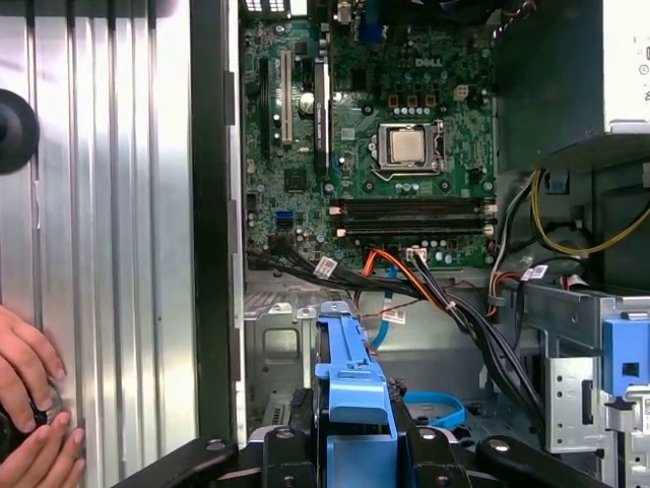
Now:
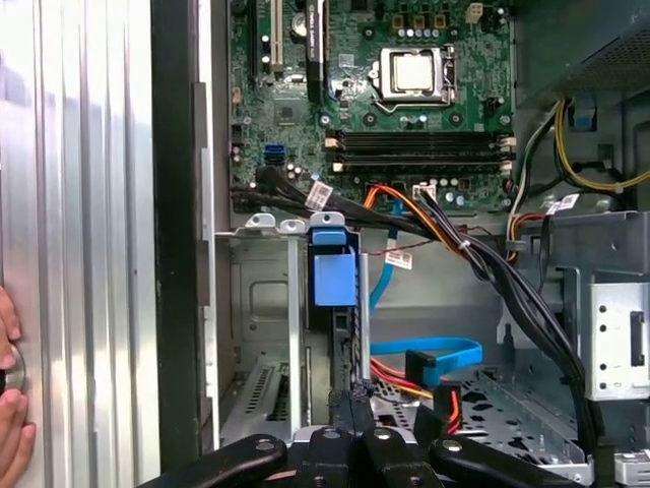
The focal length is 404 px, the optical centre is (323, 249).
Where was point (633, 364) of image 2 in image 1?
[584, 423]
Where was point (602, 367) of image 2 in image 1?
[559, 426]
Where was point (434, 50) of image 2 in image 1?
[425, 125]
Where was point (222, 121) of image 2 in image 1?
hidden
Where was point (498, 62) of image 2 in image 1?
[482, 135]
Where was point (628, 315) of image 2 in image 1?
[580, 383]
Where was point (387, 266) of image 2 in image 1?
[384, 323]
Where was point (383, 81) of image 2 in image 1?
[380, 153]
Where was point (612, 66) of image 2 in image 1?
[576, 155]
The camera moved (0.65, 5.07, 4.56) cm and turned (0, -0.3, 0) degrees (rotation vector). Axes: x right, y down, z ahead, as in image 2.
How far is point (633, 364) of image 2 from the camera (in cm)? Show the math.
Match in image 1: (584, 423)
Lens distortion: small
Corrected for the turn = (584, 423) rotated by (0, 0.3, 0) degrees = (587, 424)
Disparity in y = 424 − 364 = 60 px
Pixels from centre = 424 − 249 = 175 px
Depth = (focal length × move down − pixels from centre × move ahead) ÷ disparity = (404 × 5.07 − 175 × 4.56) ÷ 60 = (2048.28 − 798) ÷ 60 = 1250.28 ÷ 60 = 20.8 cm
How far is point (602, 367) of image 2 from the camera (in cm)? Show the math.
Match in image 1: (559, 426)
Lens distortion: small
Corrected for the turn = (559, 426) rotated by (0, 0.3, 0) degrees = (562, 427)
Disparity in y = 427 − 367 = 60 px
Pixels from centre = 427 − 249 = 178 px
Depth = (focal length × move down − pixels from centre × move ahead) ÷ disparity = (404 × 5.07 − 178 × 4.56) ÷ 60 = (2048.28 − 811.68) ÷ 60 = 1236.6 ÷ 60 = 20.6 cm
